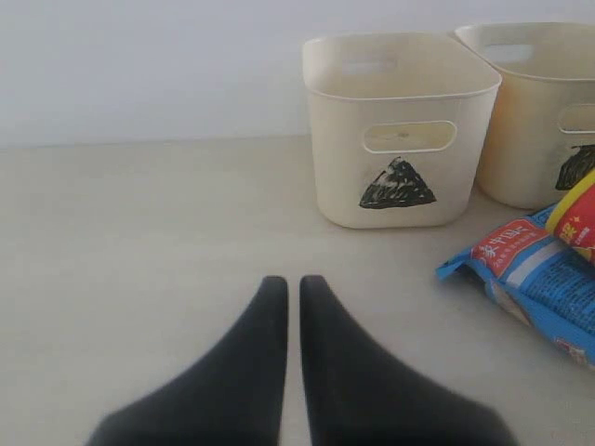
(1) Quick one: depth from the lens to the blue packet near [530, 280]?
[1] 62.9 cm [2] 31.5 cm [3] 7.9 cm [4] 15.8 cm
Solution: 2
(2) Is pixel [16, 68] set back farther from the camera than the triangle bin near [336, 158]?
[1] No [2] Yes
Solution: 2
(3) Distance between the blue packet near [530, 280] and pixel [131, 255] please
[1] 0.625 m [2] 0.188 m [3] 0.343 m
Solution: 3
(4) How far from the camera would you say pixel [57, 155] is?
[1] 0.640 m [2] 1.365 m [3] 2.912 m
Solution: 1
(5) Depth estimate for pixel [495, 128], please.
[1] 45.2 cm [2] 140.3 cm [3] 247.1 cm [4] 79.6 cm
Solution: 1
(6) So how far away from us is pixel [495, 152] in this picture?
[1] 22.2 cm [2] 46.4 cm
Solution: 2
